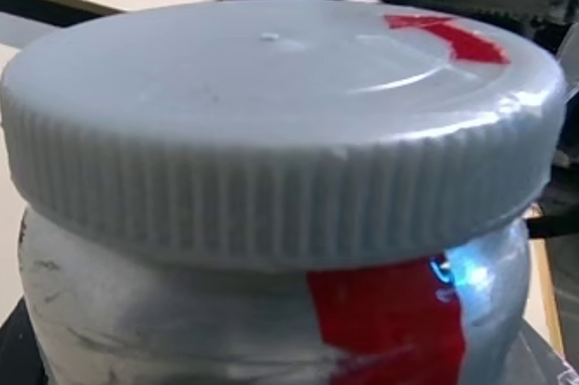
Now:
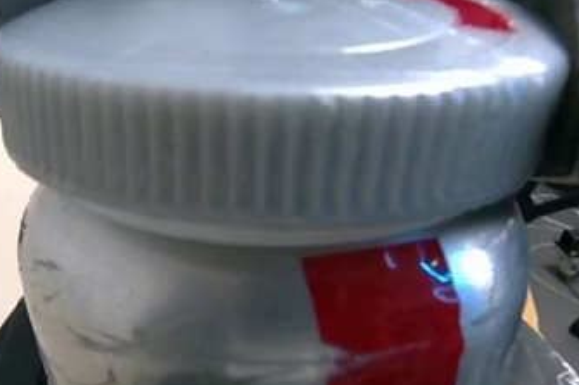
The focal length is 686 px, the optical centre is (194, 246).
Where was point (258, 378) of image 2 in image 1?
moved
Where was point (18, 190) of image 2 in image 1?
hidden
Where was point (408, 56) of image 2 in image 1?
moved
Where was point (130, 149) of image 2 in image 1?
moved
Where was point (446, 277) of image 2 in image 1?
moved
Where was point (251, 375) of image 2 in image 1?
moved
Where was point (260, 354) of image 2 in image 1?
moved
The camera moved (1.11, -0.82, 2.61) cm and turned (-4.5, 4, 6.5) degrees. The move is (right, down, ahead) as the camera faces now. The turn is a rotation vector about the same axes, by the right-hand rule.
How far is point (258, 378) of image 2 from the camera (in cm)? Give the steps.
In image 1: it moved, so can't triangulate
Estimated depth ~ 6.5 cm
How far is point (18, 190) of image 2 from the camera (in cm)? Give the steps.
In image 1: hidden, so can't triangulate
Estimated depth ~ 43.0 cm
